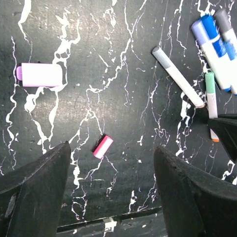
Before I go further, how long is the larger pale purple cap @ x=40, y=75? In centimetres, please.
I'd say 4.8 cm.
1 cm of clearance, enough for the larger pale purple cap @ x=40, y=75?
nope
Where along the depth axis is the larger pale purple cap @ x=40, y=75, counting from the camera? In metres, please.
Maybe 0.216 m.
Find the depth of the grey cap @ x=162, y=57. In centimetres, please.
About 27.2 cm.
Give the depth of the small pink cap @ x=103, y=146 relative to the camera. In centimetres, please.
Close to 28.5 cm.
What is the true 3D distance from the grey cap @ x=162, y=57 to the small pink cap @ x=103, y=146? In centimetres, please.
Estimated: 13.9 cm.
